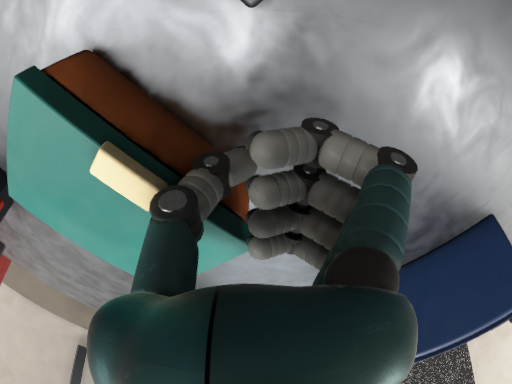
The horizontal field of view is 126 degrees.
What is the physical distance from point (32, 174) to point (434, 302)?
47.8cm

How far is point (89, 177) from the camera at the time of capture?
0.110 m

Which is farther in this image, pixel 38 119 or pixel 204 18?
pixel 204 18

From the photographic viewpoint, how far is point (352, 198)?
3.69 inches

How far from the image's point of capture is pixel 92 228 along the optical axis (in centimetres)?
14.5

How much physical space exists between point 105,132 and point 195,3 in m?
0.094

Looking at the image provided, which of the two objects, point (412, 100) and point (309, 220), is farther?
point (412, 100)

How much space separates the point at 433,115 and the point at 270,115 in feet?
0.463

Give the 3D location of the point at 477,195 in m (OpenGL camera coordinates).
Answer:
(0.300, -0.005, -0.215)

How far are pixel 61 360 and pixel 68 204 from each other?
3.431m

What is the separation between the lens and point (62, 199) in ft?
0.406

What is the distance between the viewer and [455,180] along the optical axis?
0.199 metres

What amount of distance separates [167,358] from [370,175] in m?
0.076

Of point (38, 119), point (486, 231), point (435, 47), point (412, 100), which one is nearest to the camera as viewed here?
point (38, 119)

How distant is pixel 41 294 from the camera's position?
1.871 metres

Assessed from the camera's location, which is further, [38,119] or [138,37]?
[138,37]

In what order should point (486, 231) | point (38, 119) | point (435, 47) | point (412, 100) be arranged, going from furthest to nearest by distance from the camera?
point (486, 231)
point (412, 100)
point (435, 47)
point (38, 119)

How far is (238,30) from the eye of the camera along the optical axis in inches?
4.73

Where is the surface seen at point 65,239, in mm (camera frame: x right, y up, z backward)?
(-321, -80, -296)

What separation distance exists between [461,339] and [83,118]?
1.507ft

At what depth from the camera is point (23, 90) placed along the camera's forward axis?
0.226 ft

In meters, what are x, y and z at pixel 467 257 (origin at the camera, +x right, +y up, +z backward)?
(0.323, -0.100, -0.243)

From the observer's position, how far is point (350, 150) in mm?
81
